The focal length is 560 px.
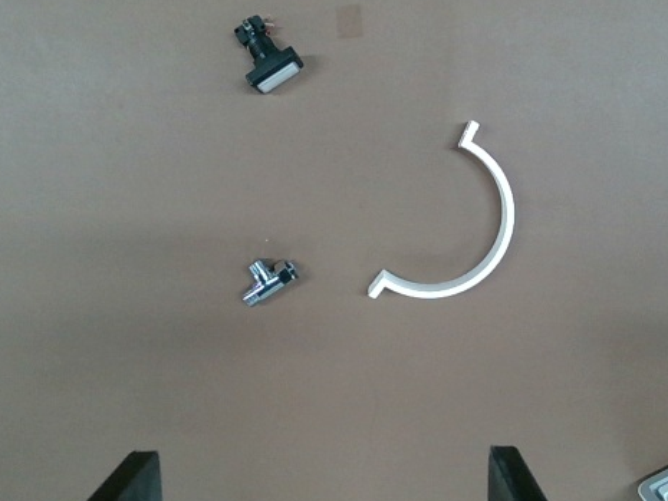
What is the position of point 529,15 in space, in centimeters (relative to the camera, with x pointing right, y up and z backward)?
(17.9, 21.6, -50.0)

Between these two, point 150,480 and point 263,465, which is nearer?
point 150,480

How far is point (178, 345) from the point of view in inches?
23.18

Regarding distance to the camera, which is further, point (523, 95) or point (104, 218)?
point (104, 218)

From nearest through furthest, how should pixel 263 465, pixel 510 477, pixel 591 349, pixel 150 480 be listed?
pixel 510 477
pixel 150 480
pixel 591 349
pixel 263 465

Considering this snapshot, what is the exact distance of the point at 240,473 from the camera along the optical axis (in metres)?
0.613

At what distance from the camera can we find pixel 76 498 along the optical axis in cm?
63.3

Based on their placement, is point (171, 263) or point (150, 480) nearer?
point (150, 480)

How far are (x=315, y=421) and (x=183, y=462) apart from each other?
0.155 metres

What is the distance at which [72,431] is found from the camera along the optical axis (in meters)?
0.617

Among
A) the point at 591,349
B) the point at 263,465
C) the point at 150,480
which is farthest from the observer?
the point at 263,465

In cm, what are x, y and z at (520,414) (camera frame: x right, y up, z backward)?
(19.7, -17.3, -57.6)

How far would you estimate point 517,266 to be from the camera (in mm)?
546

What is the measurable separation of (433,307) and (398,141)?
0.557 ft

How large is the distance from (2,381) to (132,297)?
0.583 ft

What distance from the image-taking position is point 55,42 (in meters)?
0.538

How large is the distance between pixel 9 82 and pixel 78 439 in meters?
0.377

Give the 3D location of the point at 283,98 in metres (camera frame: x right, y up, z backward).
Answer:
(-0.047, 0.145, -0.532)

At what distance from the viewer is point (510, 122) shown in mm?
520

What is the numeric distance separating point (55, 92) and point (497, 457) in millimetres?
550

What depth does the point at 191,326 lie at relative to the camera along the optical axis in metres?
0.584

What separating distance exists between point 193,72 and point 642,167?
439 mm

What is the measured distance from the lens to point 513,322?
21.94 inches
